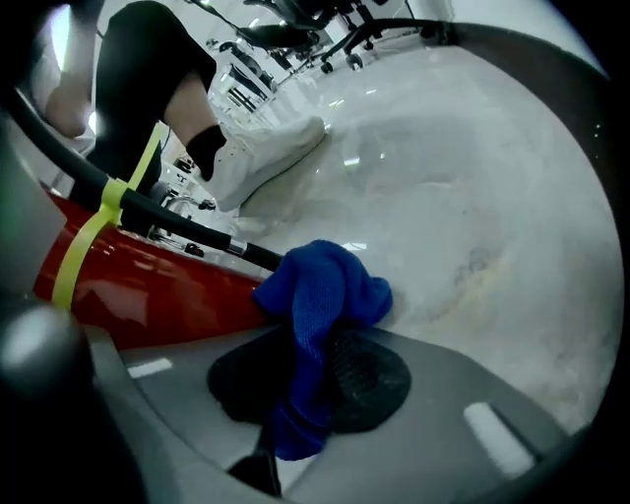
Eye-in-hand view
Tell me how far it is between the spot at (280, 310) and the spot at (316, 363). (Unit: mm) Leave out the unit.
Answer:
42
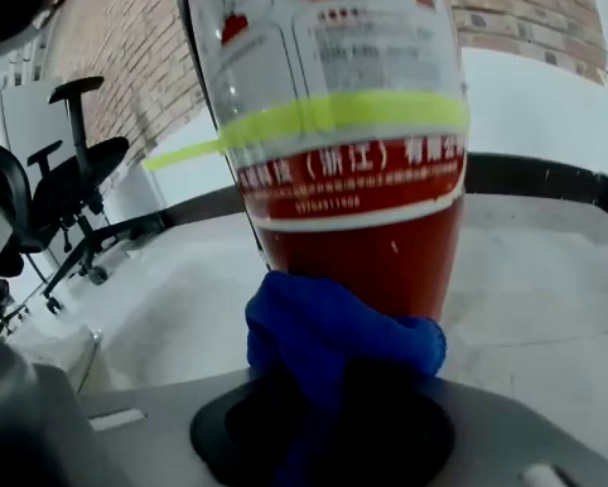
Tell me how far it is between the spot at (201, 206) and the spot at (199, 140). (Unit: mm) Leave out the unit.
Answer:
224
